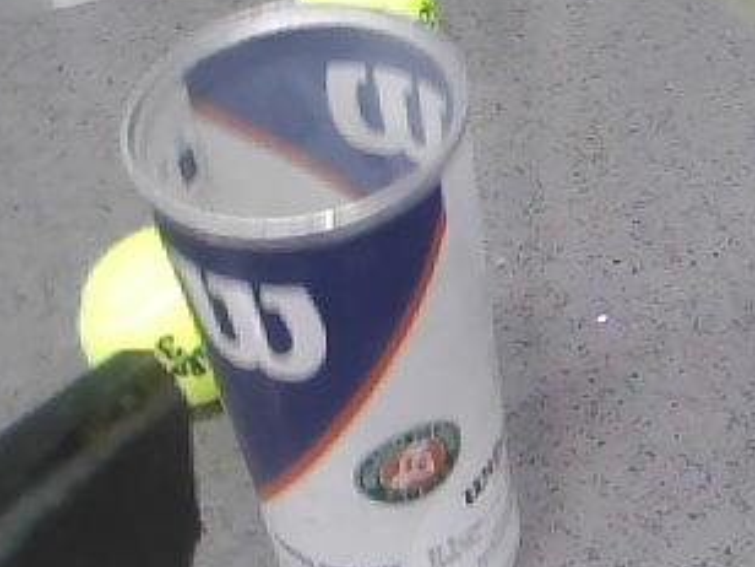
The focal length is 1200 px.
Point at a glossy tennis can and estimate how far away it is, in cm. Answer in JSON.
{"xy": [295, 138], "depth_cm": 29.0}
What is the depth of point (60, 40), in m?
0.63
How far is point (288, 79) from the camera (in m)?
0.29
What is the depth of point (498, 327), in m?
0.48
